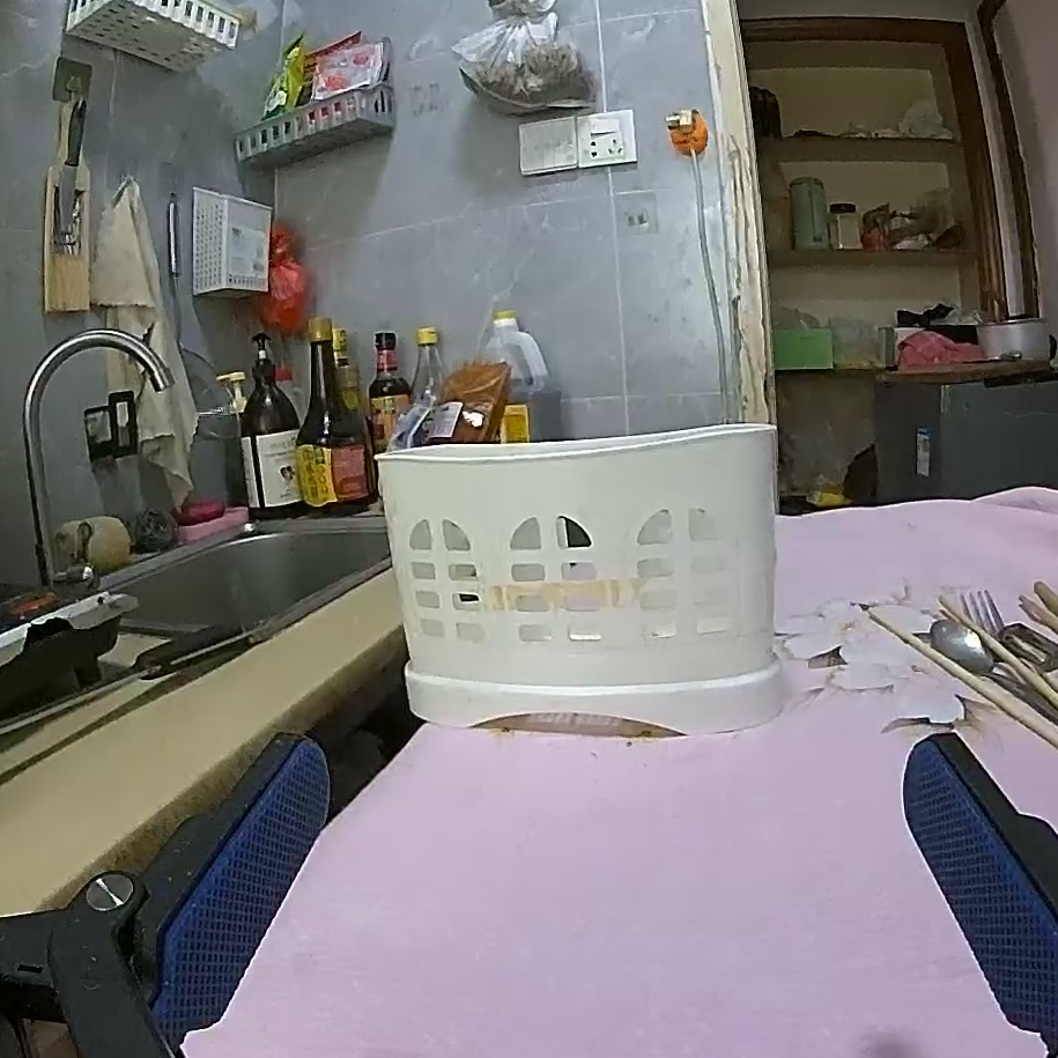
Seen from the camera, the offset of the pink cloth at pixel column 606, row 976 from the sink at pixel column 248, row 571 is 47 centimeters to the right, 8 centimeters down and 67 centimeters back.
If the sink at pixel column 248, row 571 were picked up and set down at the white slotted utensil holder at pixel column 589, row 571, it would have traveled across the image to the right.
Pushing the white slotted utensil holder at pixel column 589, row 571 to the sink at pixel column 248, row 571 moves it, in depth from the camera, farther
The answer for where the white slotted utensil holder at pixel column 589, row 571 is vertically in the image relative to the pink cloth at pixel column 606, row 976 is up.
